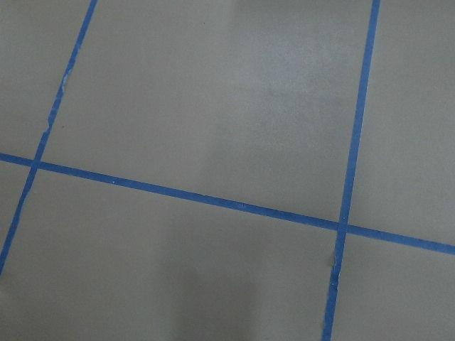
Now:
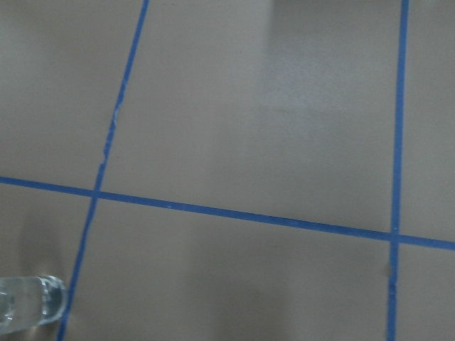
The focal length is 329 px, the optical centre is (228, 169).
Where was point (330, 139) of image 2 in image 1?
[288, 122]
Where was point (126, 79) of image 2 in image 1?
[78, 42]
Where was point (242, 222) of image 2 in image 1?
[189, 202]
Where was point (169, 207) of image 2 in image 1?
[114, 182]
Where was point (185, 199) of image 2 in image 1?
[131, 175]
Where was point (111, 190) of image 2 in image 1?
[53, 160]
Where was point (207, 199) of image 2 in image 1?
[155, 177]
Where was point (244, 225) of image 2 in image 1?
[190, 206]
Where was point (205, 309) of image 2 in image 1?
[143, 291]
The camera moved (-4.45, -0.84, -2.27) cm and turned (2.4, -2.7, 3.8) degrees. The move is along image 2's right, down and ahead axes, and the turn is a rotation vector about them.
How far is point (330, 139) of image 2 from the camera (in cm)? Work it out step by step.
In image 1: (288, 122)
Lens distortion: small
Without the rotation = (288, 122) rotated by (-2.4, 2.7, -3.8) degrees = (301, 131)
Parallax in x = 301 − 330 = -29 px
Pixels from centre = 301 − 228 = 73 px
Depth = (focal length × move right − pixels from centre × move ahead) / parallax = (329 × (-4.45) − 73 × (-2.27)) / (-29) = (-1464.05 − (-165.71)) / (-29) = -1298.34 / (-29) = 44.8 cm
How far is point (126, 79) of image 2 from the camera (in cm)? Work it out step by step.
In image 1: (78, 42)
Lens distortion: small
Without the rotation = (78, 42) rotated by (-2.4, 2.7, -3.8) degrees = (91, 69)
Parallax in x = 91 − 126 = -35 px
Pixels from centre = 91 − 228 = -137 px
Depth = (focal length × move right − pixels from centre × move ahead) / parallax = (329 × (-4.45) − (-137) × (-2.27)) / (-35) = (-1464.05 − 310.99) / (-35) = -1775.04 / (-35) = 50.7 cm
